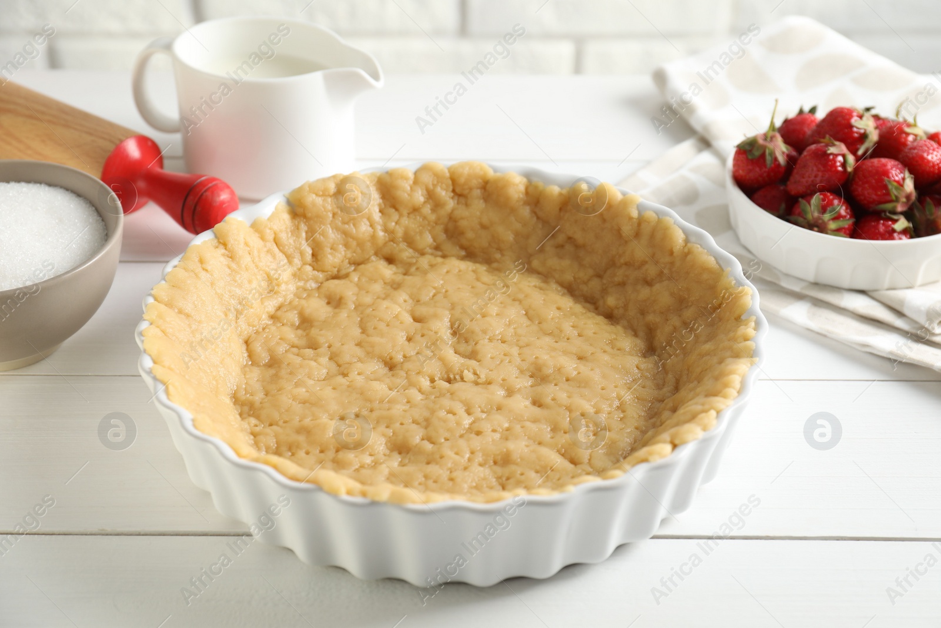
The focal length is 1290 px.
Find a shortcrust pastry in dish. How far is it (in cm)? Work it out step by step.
Pixel: (449, 336)
Edge pixels: (148, 331), (750, 336)
Apparent span = sqrt((750 - 148)**2 + (336 - 331)**2) = 602 px
Actual span ~ 29.3 cm
Distance from the camera = focal length * actual span / apparent span = 1290 * 29.3 / 602 = 62.8 cm
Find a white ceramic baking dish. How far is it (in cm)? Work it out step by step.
Pixel: (459, 522)
Edge pixels: (214, 503), (718, 465)
Apparent span = sqrt((718 - 214)**2 + (503 - 465)**2) = 505 px
Actual span ~ 20.8 cm
Distance from the camera = focal length * actual span / apparent span = 1290 * 20.8 / 505 = 53.1 cm
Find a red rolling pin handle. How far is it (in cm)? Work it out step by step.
Pixel: (166, 186)
Edge pixels: (106, 159), (229, 213)
Apparent span = sqrt((229 - 106)**2 + (213 - 159)**2) = 134 px
Actual span ~ 7.4 cm
Distance from the camera = focal length * actual span / apparent span = 1290 * 7.4 / 134 = 71.2 cm
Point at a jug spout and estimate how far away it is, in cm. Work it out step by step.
Pixel: (353, 77)
Edge pixels: (329, 96), (376, 60)
Apparent span = sqrt((376 - 329)**2 + (96 - 60)**2) = 59 px
Actual span ~ 3.3 cm
Distance from the camera = focal length * actual span / apparent span = 1290 * 3.3 / 59 = 72.2 cm
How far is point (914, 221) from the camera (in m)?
0.683
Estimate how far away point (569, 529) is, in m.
0.530
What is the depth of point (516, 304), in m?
0.658
